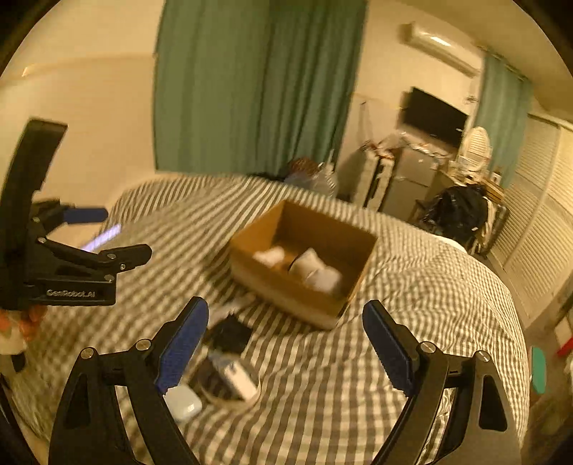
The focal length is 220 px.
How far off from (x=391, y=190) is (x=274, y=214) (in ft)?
5.906

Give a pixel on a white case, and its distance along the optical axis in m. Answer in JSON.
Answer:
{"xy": [182, 404], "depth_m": 0.194}

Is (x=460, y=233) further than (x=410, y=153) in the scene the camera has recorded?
No

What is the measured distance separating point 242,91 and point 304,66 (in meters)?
0.823

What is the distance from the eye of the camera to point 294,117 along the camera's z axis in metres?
2.153

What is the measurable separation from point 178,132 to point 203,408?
1.262 m

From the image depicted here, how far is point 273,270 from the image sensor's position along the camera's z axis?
33.4 centimetres

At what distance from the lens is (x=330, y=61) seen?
173.1cm

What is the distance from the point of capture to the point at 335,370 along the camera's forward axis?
0.815 feet

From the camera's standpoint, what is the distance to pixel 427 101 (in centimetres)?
157.3

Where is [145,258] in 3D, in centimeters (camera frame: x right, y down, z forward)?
(-12.0, 1.6, 16.1)

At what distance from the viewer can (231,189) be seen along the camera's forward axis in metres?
0.582

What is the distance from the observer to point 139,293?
29.0cm

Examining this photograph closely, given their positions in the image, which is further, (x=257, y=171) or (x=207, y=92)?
(x=257, y=171)

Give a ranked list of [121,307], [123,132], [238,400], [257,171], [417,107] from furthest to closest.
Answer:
[257,171]
[417,107]
[123,132]
[121,307]
[238,400]

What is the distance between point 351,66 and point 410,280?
227.2 cm

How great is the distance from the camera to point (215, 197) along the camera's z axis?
0.520 metres

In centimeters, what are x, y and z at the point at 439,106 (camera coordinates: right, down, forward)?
(158.3, -138.0, 155.4)
